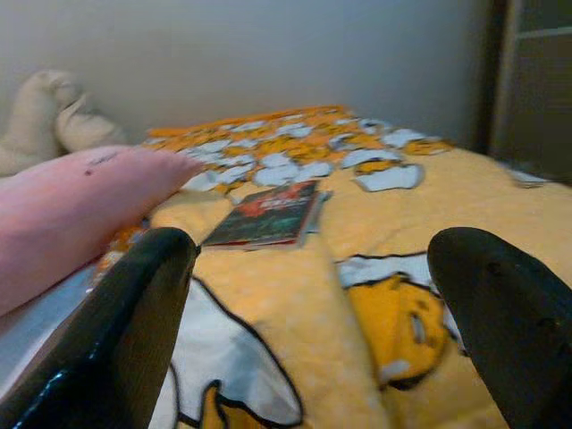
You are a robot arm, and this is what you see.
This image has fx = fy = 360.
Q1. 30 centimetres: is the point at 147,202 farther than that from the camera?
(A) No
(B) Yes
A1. (B) Yes

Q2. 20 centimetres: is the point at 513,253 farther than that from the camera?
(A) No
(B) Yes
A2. (A) No

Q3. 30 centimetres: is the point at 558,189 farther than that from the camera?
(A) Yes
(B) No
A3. (A) Yes

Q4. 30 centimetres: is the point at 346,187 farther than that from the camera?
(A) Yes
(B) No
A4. (A) Yes

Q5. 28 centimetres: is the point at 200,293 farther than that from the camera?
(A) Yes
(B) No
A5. (A) Yes

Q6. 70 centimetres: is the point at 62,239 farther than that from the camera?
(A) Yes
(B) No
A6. (B) No

